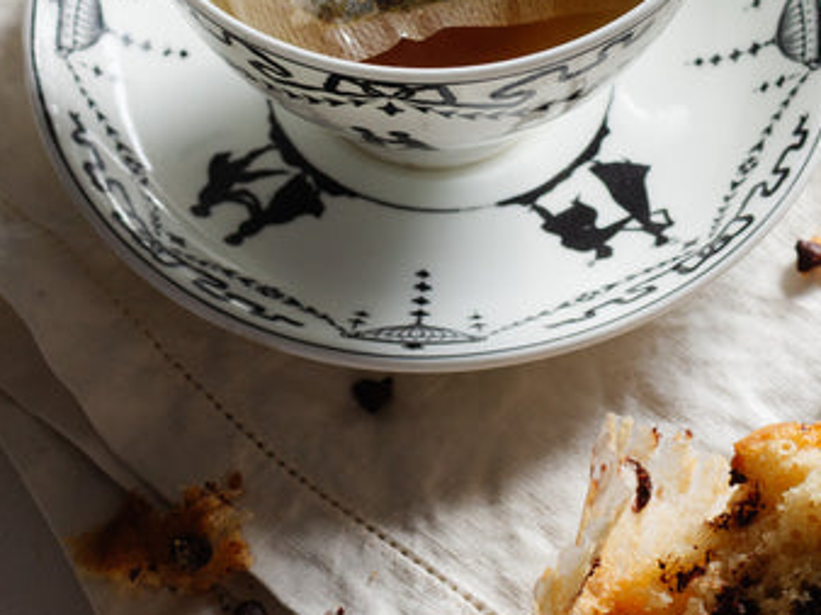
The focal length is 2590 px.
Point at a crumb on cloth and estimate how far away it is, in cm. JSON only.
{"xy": [168, 540], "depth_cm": 43.6}
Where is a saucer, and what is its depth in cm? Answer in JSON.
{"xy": [450, 227], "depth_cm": 44.9}
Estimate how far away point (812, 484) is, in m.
0.412
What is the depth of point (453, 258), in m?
0.446
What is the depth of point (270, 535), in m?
0.440
